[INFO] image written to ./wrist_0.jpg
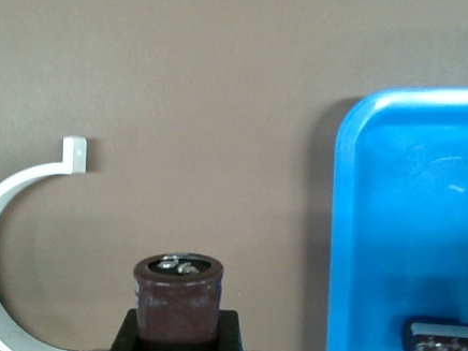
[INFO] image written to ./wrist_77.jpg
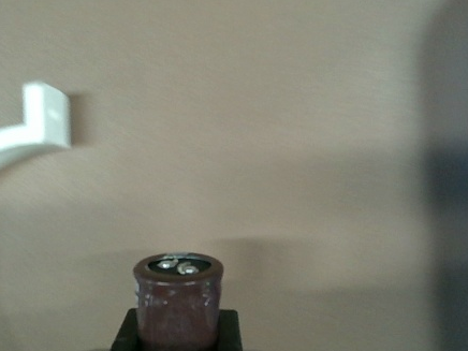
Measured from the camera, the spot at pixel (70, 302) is 20 cm away.
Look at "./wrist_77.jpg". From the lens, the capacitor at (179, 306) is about 12 cm away.
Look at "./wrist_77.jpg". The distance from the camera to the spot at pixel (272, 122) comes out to 19 cm.
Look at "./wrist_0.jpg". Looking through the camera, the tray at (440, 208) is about 31 cm away.
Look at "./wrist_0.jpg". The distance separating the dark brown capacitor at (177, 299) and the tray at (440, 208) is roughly 25 cm.
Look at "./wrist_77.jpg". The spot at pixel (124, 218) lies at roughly 20 cm from the camera.
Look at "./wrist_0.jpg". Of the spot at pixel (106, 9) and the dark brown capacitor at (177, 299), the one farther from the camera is the spot at pixel (106, 9).
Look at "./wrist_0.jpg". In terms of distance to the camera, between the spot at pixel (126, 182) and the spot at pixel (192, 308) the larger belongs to the spot at pixel (126, 182).
